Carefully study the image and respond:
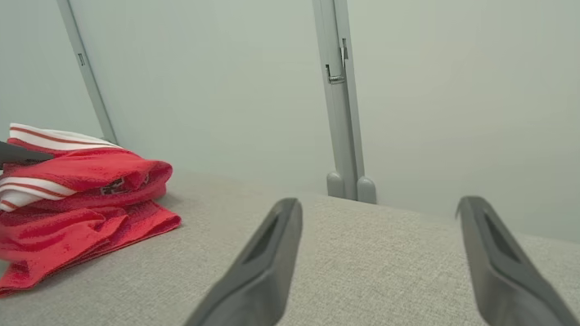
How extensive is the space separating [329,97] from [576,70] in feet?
1.287

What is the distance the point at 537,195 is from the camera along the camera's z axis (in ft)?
1.686

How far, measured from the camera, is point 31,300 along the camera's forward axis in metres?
0.338

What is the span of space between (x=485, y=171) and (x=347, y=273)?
1.240ft

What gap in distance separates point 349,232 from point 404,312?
0.115m

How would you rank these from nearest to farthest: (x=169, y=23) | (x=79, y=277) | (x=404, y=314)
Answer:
(x=404, y=314), (x=79, y=277), (x=169, y=23)

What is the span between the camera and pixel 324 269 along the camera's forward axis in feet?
0.952

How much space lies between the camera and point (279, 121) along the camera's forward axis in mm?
821

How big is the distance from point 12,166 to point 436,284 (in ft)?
1.276

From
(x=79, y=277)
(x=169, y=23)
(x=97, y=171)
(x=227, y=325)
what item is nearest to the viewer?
(x=227, y=325)

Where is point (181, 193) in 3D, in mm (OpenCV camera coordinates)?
(-125, 36, 505)

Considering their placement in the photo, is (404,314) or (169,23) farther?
(169,23)

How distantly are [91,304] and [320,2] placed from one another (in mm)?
535

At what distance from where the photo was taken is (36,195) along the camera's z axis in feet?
1.283

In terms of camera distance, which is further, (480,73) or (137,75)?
(137,75)

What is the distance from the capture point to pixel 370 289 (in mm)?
257

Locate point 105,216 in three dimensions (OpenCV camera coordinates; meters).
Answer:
(-0.169, 0.051, 0.410)

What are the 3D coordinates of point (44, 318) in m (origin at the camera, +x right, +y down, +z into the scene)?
(-0.171, 0.110, 0.312)

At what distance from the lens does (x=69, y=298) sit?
1.075 ft

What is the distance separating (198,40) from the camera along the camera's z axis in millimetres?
898

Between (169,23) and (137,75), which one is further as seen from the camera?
(137,75)

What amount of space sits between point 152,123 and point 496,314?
3.788 ft

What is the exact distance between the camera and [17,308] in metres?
0.333
